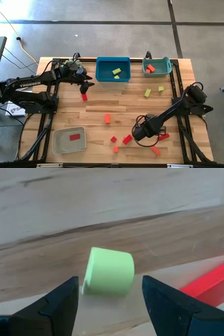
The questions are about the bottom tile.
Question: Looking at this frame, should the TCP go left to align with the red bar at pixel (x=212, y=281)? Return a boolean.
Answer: false

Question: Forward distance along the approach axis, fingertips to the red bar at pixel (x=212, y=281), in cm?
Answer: About 2.5 centimeters along the axis.

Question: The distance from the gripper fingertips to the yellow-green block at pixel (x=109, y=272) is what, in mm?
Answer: 9 millimeters, roughly.

